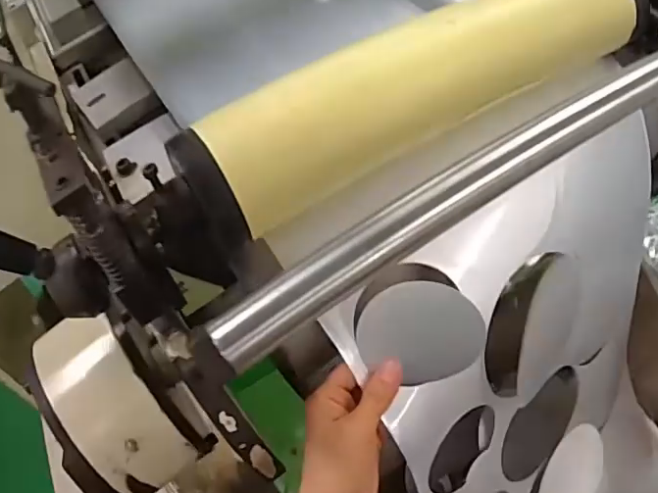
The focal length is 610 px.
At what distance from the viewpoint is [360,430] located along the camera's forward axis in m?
0.372

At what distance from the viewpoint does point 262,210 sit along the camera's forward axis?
0.358 metres

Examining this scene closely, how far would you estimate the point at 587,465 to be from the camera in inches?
24.69

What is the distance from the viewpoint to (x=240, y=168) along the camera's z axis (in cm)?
34.4

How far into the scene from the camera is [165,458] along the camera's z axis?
41.1cm

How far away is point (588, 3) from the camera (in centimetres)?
41.7

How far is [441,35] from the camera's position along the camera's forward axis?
1.254 feet

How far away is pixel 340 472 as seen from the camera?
13.90 inches

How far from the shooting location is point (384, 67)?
1.221 feet
